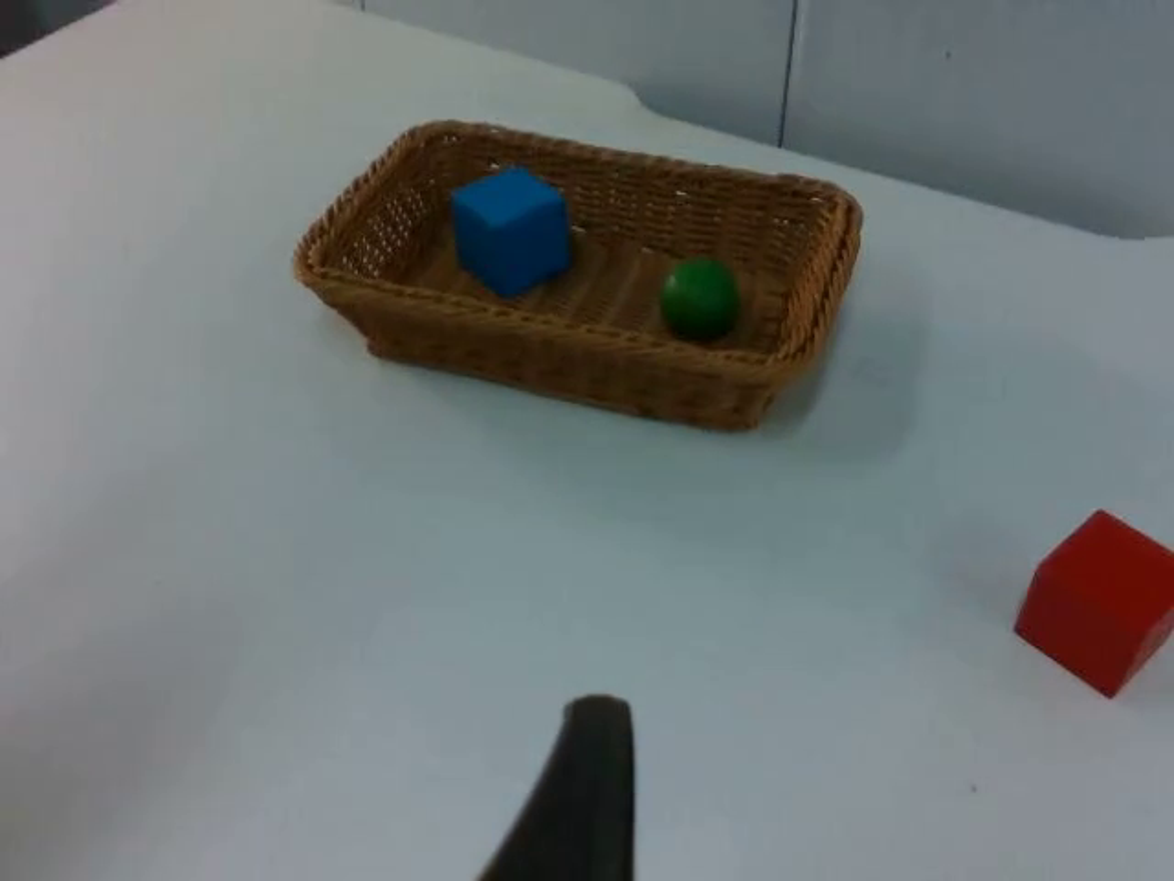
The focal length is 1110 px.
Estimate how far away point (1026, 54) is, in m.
0.723
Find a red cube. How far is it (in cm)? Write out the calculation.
Location: (1099, 599)
Edges: (1059, 663), (1148, 537)
Apparent size = √((1148 − 1059)² + (663 − 537)²) = 154 px
Physical size ≈ 6.6 cm
Depth = focal length × physical size / apparent size = 1110 × 6.6 / 154 = 47.6 cm
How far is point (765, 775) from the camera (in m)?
0.462
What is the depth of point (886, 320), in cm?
67.6
